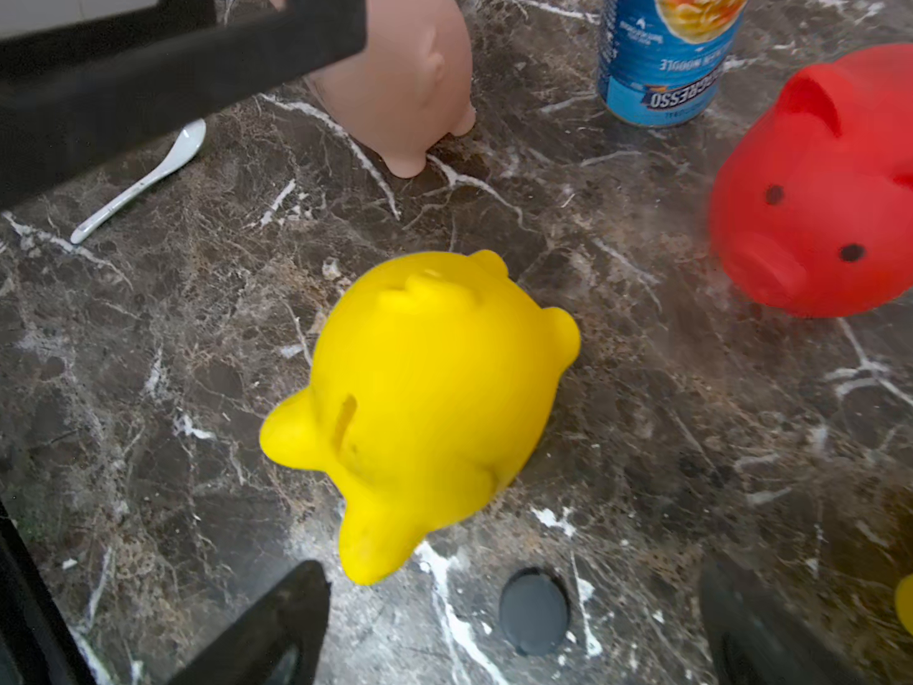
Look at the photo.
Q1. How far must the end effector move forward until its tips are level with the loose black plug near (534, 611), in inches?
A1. 2.6

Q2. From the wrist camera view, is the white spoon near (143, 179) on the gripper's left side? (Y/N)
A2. Y

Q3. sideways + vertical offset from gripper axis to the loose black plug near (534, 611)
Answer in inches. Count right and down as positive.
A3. (0.4, 4.4)

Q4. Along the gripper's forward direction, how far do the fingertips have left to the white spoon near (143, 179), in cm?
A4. 27.1

